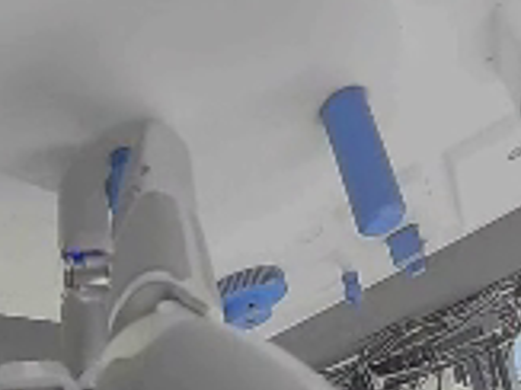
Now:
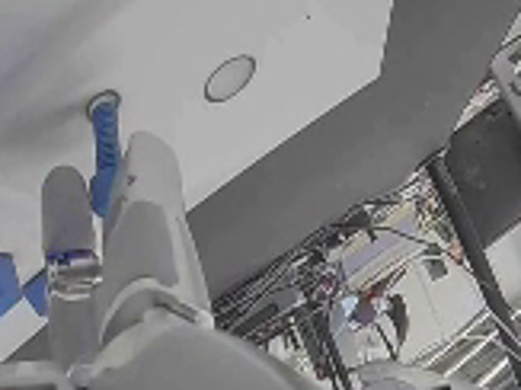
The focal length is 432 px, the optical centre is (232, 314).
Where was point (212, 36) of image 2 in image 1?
out of view
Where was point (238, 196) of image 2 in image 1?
[512, 220]
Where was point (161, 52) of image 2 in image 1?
out of view
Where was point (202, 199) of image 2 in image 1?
[498, 217]
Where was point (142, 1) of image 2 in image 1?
out of view
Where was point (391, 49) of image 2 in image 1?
out of view
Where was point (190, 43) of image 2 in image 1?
out of view
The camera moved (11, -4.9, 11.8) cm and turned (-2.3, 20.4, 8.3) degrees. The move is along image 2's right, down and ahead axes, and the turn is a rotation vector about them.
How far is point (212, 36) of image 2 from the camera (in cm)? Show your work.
Same point in image 1: out of view, so can't triangulate
Depth by eye ≈ 13.4 cm
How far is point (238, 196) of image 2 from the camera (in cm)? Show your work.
Same point in image 1: (512, 220)
Lens distortion: too large to triangulate
Depth by eye ≈ 30.9 cm
